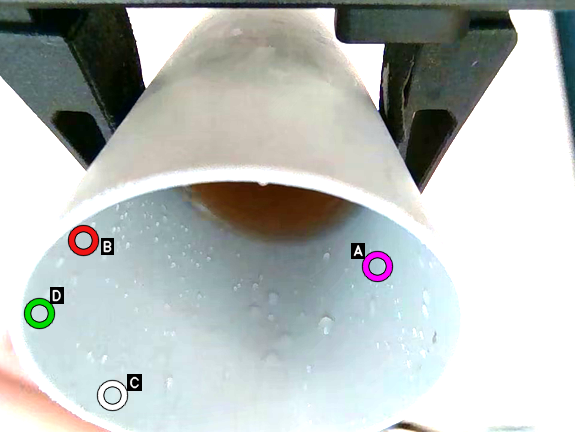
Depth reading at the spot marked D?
65 millimetres
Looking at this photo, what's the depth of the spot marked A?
97 millimetres
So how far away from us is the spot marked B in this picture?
77 millimetres
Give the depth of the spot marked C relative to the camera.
80 millimetres
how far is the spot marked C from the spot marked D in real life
26 millimetres
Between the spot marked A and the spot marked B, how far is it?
66 millimetres
